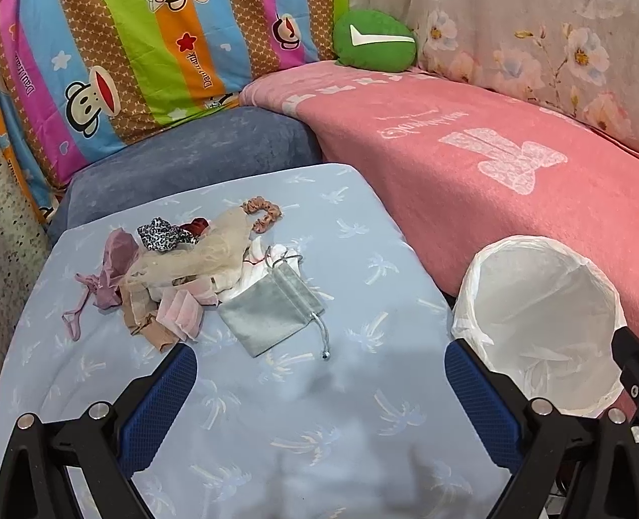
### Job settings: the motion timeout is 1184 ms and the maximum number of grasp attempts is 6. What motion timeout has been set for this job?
1184 ms

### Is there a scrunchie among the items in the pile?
Yes, there is.

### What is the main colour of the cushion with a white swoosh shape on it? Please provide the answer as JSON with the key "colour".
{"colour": "green"}

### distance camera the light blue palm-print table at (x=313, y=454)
225mm

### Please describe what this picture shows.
Two black gripper arms with blue pads face a pile of small fabric items, including a drawstring pouch and a scrunchie, on a pale blue printed surface, with a lined bin to the right and fabric-covered furniture behind.

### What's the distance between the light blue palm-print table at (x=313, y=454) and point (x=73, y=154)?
1053mm

